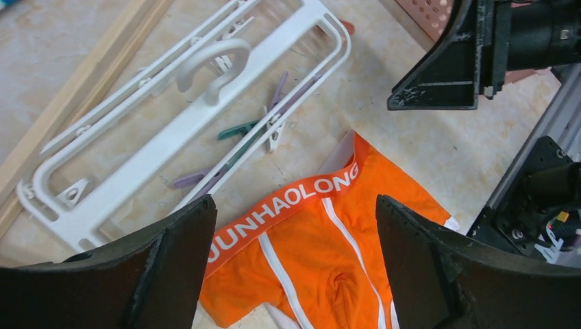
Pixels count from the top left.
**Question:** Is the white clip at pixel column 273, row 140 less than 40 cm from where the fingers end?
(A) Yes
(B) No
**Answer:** A

